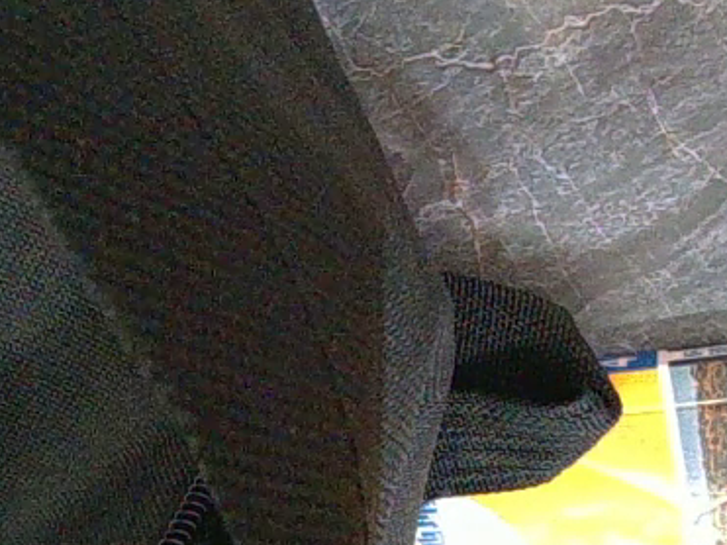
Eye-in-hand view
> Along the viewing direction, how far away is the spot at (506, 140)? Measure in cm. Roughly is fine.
14 cm
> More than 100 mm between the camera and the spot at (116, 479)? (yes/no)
yes
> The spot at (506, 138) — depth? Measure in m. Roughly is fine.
0.14 m
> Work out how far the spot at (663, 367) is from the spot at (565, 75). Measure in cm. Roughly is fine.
6 cm
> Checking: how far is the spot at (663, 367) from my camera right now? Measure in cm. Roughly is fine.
14 cm
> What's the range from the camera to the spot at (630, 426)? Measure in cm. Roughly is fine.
14 cm
